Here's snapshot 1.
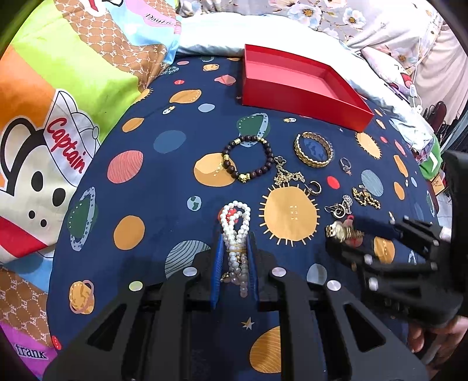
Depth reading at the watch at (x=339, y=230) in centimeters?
16.7
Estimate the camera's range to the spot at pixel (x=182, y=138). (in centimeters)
21.0
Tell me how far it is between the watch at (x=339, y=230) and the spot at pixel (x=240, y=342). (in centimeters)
14.8
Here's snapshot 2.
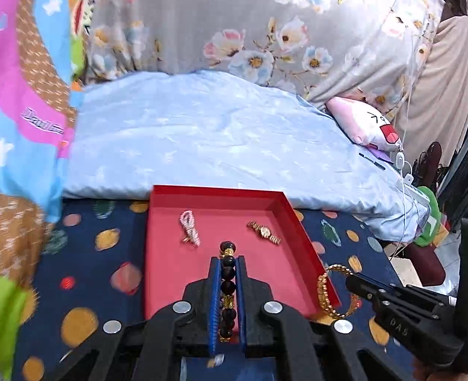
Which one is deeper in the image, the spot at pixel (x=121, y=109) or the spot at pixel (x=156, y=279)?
spot at pixel (x=121, y=109)
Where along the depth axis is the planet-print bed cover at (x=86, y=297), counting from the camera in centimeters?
22.6
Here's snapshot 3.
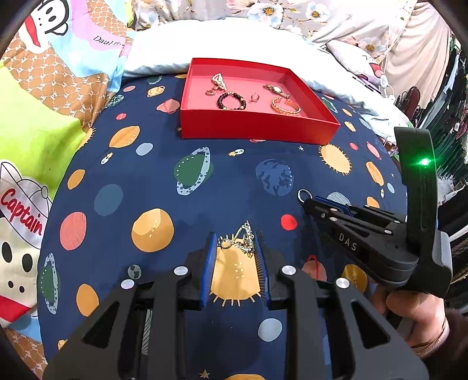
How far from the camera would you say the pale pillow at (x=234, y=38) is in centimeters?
54.4
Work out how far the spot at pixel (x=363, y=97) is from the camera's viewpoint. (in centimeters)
46.6
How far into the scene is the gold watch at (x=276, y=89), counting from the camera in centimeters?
35.2
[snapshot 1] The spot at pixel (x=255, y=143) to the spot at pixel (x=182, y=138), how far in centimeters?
9.2
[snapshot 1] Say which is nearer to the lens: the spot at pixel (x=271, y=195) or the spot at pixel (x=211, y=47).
spot at pixel (x=271, y=195)
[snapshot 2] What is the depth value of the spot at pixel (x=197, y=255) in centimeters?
32.9
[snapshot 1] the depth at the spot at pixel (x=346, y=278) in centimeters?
14.5
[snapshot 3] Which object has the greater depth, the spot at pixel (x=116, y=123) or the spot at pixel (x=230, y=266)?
spot at pixel (x=116, y=123)
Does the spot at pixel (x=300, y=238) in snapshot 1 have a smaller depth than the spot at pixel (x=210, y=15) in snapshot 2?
yes
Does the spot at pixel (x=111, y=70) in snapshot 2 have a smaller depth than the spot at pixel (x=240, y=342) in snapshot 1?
no
